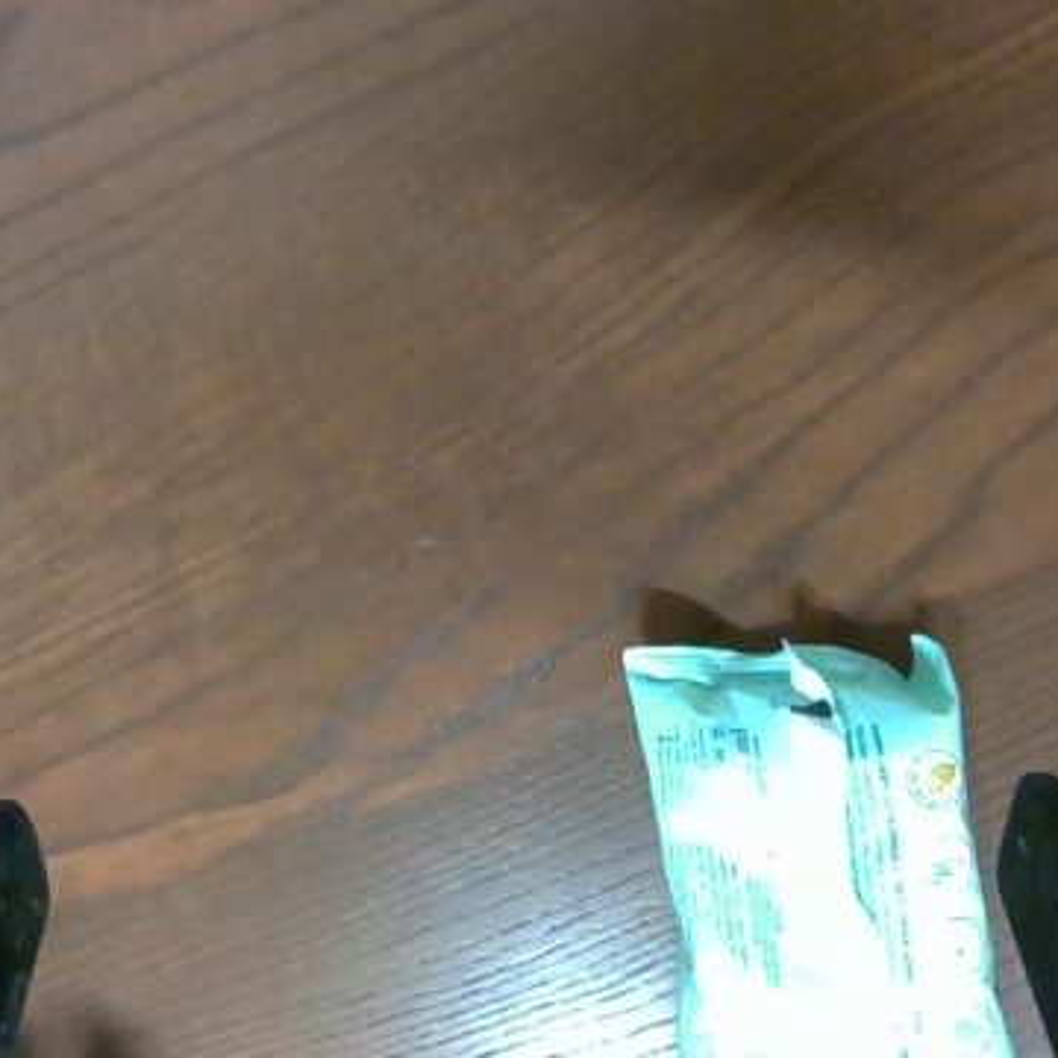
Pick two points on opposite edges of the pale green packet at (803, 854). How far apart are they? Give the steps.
Actual span ≈ 6.9 cm
Opposite edges: (667, 875), (966, 831)
Span in pixels = sqrt((966 - 667)^2 + (875 - 831)^2) = 302 px
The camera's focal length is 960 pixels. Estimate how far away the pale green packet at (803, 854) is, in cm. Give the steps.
Depth = focal length * actual span / span in pixels = 960 * 6.9 / 302 = 21.9 cm
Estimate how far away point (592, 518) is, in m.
0.260
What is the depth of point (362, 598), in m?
0.277
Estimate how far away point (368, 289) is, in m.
0.279
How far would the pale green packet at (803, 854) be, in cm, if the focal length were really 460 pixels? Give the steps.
Depth = focal length * actual span / span in pixels = 460 * 6.9 / 302 = 10.5 cm
